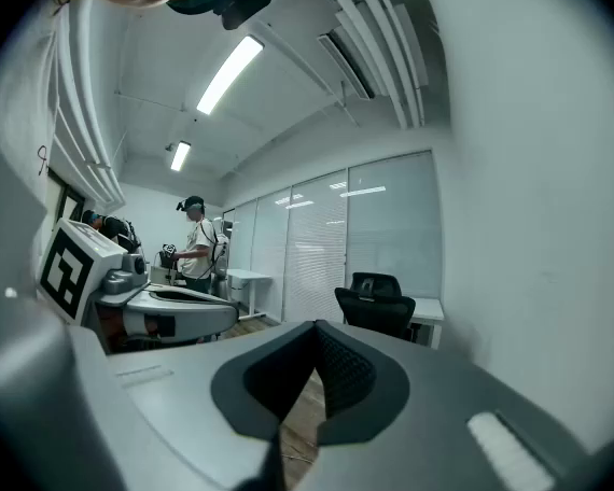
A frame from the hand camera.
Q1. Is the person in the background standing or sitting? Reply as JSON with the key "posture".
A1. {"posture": "standing"}

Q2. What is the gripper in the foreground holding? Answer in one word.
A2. Nothing

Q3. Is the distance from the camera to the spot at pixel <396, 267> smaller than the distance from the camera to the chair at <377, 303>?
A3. No

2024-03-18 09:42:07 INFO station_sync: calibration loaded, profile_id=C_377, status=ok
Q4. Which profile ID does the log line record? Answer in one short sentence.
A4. The log line records the profile ID C_377.

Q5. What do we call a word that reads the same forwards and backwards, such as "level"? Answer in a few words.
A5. A palindrome

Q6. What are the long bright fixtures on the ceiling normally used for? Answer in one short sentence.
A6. They are used to light the room.

